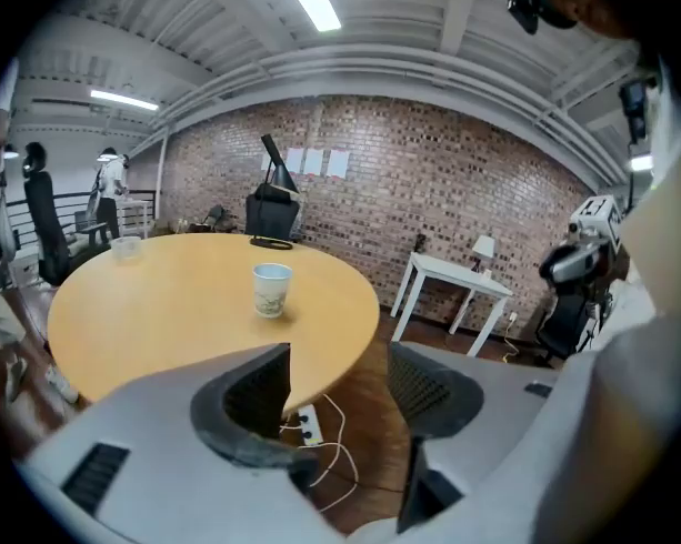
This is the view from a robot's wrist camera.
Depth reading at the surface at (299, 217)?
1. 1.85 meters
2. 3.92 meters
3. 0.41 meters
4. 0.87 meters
1
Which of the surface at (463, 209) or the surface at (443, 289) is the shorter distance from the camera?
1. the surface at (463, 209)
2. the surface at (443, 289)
1
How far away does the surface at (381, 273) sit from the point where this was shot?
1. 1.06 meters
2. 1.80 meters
2
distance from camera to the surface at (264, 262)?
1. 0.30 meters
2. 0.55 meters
2
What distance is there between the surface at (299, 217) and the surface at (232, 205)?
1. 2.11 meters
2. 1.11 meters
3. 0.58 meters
2
